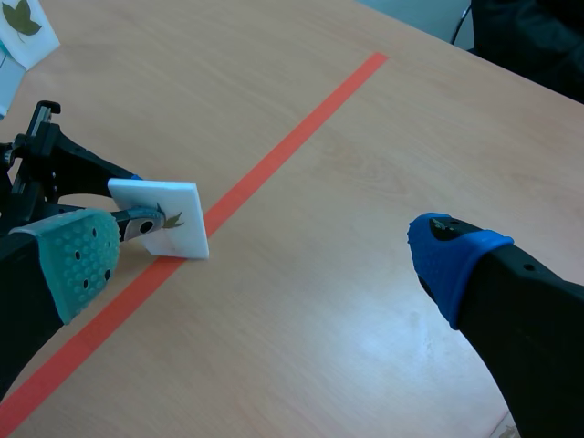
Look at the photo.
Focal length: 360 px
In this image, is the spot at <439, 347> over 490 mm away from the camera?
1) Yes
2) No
2
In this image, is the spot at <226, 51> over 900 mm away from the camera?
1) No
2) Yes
1
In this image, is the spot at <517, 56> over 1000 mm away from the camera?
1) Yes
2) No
2
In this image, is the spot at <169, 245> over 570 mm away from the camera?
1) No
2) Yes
1
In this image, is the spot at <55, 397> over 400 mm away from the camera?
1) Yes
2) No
2
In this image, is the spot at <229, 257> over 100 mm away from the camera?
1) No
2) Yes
2
